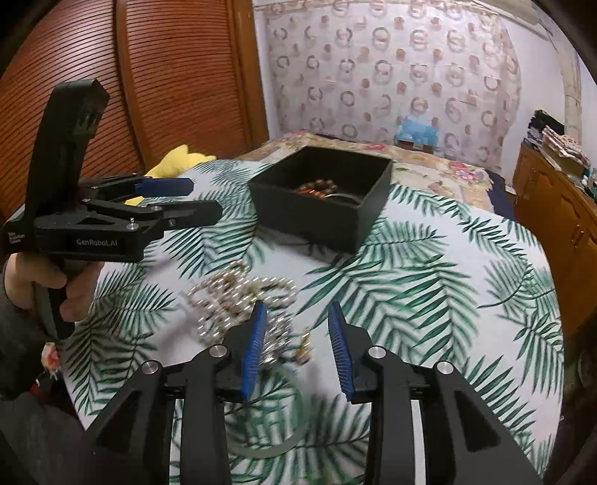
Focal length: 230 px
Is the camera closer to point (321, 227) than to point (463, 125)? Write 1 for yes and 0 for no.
1

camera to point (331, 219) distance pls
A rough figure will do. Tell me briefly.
Judging by eye, point (331, 219) is 203 millimeters from the camera.

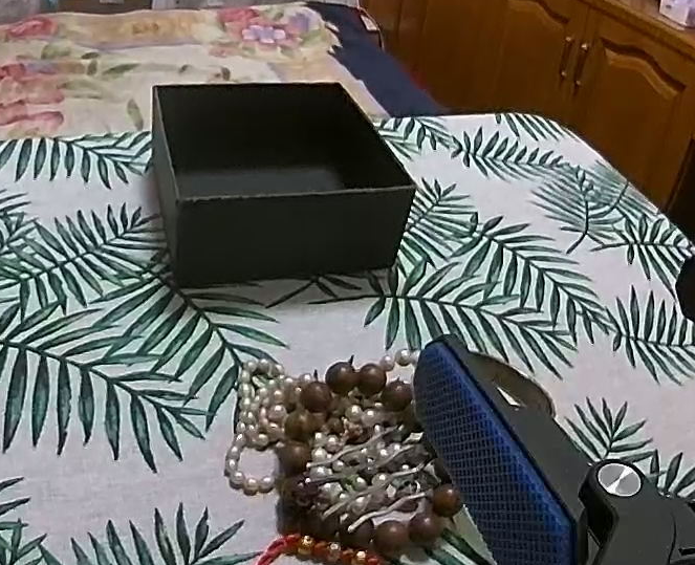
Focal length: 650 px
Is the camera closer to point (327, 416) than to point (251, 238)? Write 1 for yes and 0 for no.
1

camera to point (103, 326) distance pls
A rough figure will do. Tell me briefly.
Judging by eye, point (103, 326) is 299 millimeters from the camera.

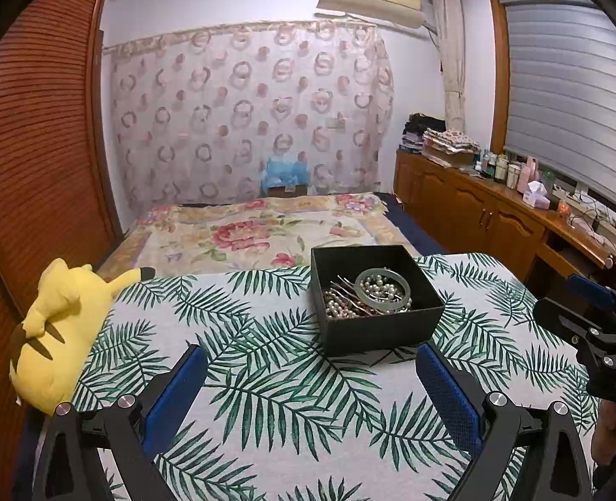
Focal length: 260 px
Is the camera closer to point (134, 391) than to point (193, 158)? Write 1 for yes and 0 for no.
1

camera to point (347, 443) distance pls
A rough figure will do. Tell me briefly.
Judging by eye, point (347, 443) is 173 millimeters from the camera.

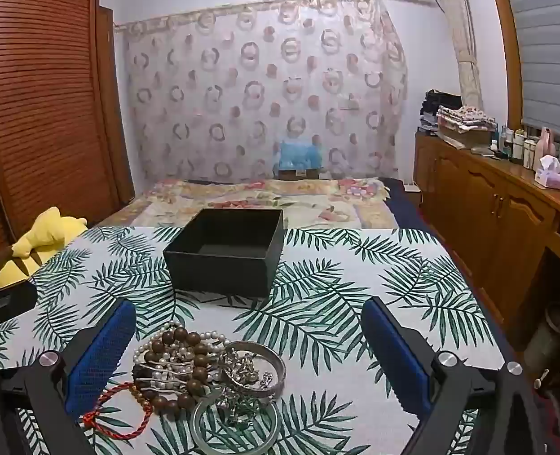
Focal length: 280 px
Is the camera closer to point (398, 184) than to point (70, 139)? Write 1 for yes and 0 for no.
0

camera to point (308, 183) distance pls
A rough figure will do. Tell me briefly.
Judging by eye, point (308, 183) is 1494 millimeters from the camera.

